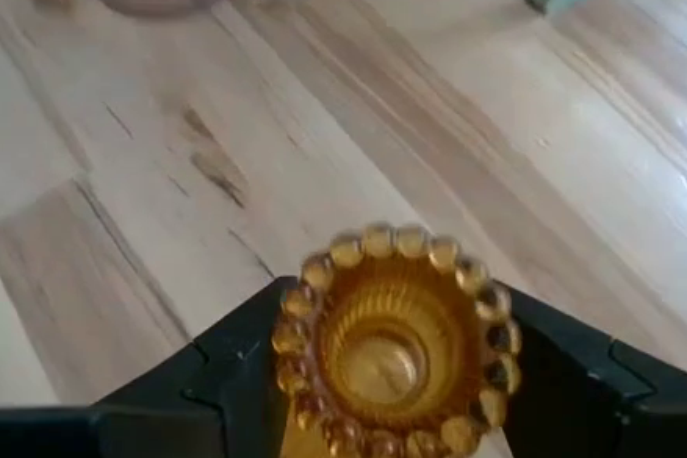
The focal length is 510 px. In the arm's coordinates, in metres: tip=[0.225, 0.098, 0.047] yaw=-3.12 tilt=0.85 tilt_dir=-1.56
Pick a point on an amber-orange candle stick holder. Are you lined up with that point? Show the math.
Amber-orange candle stick holder: pixel (387, 352)
Going straight down, the gripper lands at: (394, 298)
Error right in the image ≈ -0.003 m
Error up in the image ≈ -0.015 m
Image right, in the arm's axes = (cos(yaw), sin(yaw)) = (cos(-3.12), sin(-3.12)) = (-1.000, -0.022)
Image up, in the arm's axes = (-sin(yaw), cos(yaw)) = (0.022, -1.000)
Move = error right × image right + error up × image up = -0.003 × (-1.000, -0.022) + (-0.015) × (0.022, -1.000) = (0.003, 0.015) m
New position = tip + move = (0.225, 0.098) + (0.003, 0.015) = (0.228, 0.113) m
Distance to move = √(0.003² + 0.015²) = 0.015 m
Lined up (within 0.02 m)? 0.015 < 0.02, so yes
